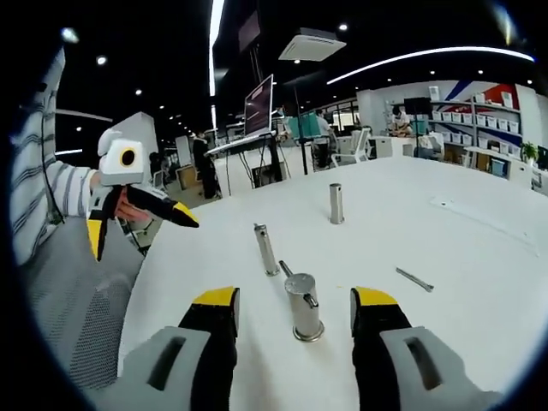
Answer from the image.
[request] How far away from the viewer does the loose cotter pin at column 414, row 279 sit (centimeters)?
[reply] roughly 15.0 centimeters
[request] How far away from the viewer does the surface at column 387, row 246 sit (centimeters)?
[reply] roughly 21.7 centimeters
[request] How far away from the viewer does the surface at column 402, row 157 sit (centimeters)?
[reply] roughly 82.1 centimeters
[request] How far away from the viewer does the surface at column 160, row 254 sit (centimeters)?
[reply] roughly 28.9 centimeters
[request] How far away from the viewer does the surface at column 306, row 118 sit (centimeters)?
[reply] roughly 165.9 centimeters
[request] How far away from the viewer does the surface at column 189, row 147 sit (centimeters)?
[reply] roughly 460.3 centimeters
